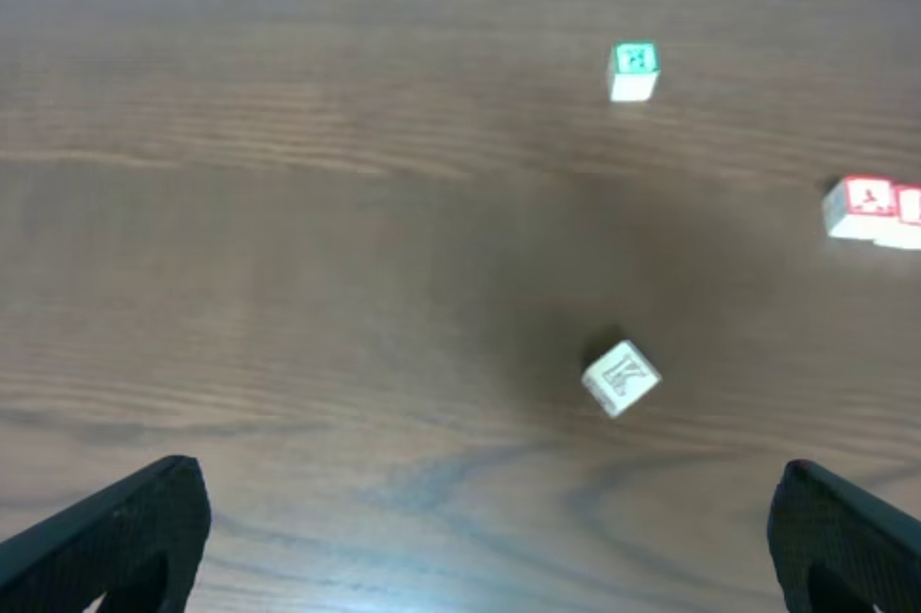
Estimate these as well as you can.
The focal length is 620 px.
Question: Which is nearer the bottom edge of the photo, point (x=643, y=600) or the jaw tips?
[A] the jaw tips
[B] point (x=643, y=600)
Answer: B

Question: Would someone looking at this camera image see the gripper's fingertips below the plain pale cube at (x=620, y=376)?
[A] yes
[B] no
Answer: A

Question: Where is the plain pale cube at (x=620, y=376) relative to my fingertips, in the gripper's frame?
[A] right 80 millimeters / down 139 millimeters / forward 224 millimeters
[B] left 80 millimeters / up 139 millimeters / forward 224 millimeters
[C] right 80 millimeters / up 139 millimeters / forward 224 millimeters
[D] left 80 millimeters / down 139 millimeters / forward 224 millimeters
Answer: A

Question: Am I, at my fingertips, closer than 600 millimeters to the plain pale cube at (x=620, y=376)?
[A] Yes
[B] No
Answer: A

